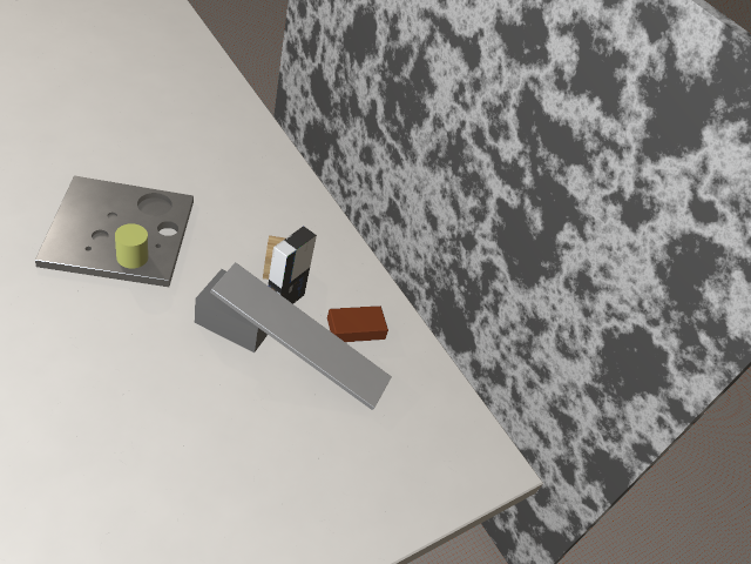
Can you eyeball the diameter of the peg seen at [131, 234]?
0.040 meters.
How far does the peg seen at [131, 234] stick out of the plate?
0.042 meters.
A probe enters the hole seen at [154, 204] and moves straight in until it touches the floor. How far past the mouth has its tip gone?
0.010 meters.
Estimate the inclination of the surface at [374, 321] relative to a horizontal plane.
0 deg.
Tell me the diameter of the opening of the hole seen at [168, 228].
0.028 meters.
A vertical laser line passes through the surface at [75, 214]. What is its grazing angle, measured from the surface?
90 deg.
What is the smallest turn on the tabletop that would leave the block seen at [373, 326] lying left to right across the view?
14 deg.
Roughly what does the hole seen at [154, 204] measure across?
0.047 meters.
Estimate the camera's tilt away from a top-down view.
43 deg.
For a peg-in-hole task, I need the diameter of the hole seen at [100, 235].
0.022 meters.
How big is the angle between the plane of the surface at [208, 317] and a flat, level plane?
90 deg.
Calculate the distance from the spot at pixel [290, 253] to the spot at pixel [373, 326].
0.156 meters.
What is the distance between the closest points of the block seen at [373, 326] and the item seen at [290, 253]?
0.047 meters.
